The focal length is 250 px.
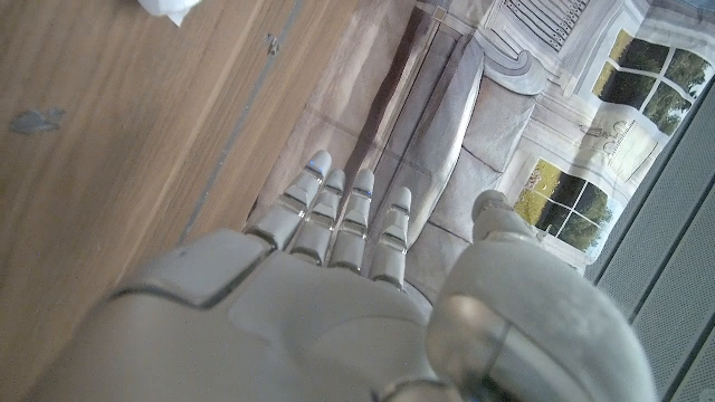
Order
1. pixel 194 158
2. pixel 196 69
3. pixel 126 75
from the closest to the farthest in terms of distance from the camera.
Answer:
pixel 126 75 → pixel 196 69 → pixel 194 158

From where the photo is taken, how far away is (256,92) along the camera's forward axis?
0.340 m

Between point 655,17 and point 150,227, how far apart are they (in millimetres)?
1124

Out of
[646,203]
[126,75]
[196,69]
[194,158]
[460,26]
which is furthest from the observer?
[646,203]

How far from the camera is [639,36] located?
0.622 metres

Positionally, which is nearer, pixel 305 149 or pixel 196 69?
pixel 196 69

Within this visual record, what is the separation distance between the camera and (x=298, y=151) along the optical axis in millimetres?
603

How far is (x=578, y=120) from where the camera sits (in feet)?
2.067

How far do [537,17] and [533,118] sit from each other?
21.4cm

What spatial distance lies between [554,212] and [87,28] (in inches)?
32.15

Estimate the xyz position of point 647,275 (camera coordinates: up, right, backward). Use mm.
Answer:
(-271, 1285, -1114)

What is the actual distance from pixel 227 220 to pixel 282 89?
0.830ft

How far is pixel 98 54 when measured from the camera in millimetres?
143

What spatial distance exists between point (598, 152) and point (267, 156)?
2.600ft

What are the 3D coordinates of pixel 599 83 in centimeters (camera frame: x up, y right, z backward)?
(29.6, 59.9, -62.4)

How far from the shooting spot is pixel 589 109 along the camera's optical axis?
62.7cm

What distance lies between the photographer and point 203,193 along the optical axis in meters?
0.344

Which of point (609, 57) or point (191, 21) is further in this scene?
point (609, 57)

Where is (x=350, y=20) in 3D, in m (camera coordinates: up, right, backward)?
(0.411, -0.027, -0.582)

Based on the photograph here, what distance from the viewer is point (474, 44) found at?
0.570 m

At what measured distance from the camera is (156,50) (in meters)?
0.176

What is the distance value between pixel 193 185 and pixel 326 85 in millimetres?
396
